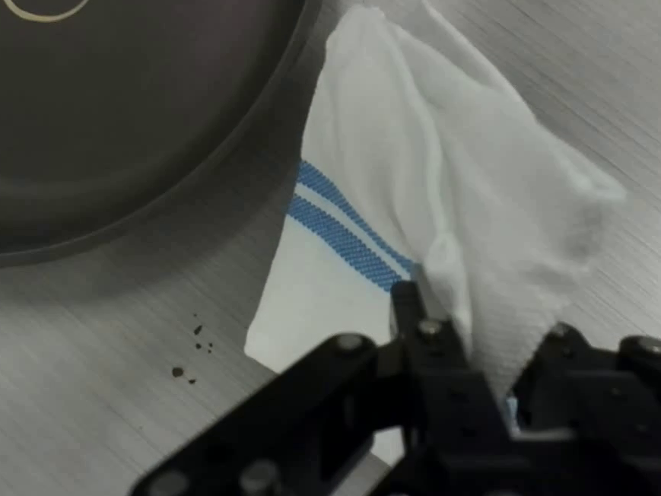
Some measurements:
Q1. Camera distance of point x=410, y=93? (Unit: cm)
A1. 15.2 cm

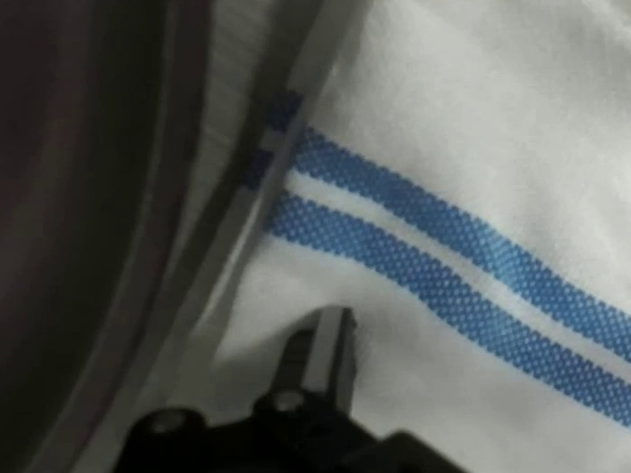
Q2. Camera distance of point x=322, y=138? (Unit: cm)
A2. 14.8 cm

